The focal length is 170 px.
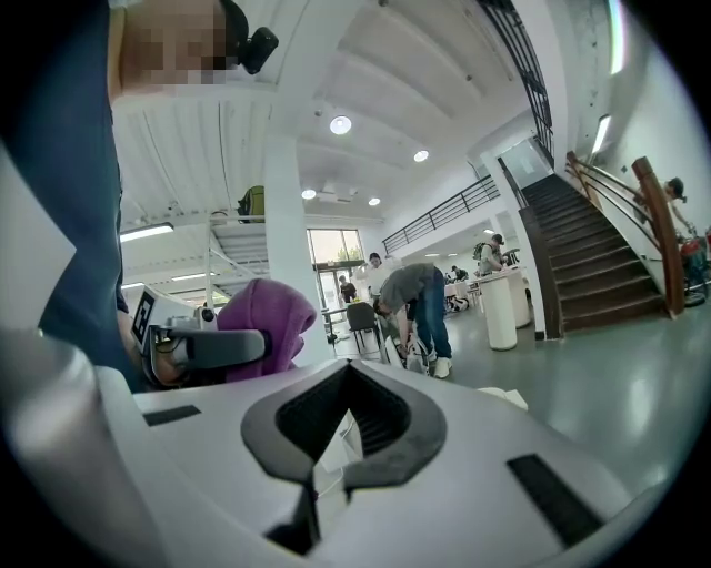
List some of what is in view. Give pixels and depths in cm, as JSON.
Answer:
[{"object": "cloth", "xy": [267, 320], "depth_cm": 13.9}]

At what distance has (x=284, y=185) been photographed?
1.062 metres

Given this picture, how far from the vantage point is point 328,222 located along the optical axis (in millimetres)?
7167

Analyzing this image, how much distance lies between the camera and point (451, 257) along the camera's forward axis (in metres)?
6.693

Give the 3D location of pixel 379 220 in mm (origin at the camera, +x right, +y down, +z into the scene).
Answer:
(1291, -2939, 8004)

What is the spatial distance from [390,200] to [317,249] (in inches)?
156.89

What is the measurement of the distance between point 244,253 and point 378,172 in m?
5.816

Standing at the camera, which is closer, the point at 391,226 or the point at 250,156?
the point at 250,156

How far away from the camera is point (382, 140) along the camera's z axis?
4292 millimetres

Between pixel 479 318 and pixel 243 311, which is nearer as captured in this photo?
pixel 243 311

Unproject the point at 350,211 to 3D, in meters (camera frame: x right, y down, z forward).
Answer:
(-0.123, -3.071, 7.250)

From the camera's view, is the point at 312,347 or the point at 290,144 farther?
the point at 290,144

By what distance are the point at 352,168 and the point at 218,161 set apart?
4.851 meters

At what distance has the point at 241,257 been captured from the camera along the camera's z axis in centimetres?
170.5

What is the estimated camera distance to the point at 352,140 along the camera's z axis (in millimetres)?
4132

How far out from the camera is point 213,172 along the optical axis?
142.9 centimetres

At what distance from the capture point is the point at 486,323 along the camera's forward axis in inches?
86.85

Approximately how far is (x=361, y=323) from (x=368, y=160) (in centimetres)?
531.7
